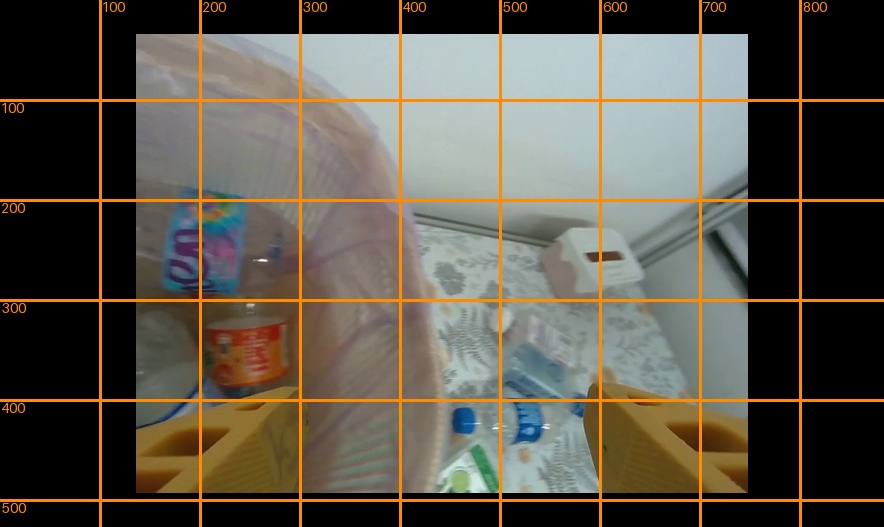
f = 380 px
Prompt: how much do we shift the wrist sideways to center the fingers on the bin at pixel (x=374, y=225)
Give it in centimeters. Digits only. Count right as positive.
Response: -3.7

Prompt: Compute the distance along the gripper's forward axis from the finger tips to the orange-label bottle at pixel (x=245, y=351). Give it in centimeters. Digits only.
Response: 14.6

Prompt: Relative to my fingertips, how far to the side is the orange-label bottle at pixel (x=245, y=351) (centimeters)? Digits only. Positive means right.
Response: -14.3

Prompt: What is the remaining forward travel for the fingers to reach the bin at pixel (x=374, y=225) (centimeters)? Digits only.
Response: 12.3

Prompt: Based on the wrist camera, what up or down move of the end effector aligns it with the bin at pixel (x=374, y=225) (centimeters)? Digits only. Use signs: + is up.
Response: +0.3

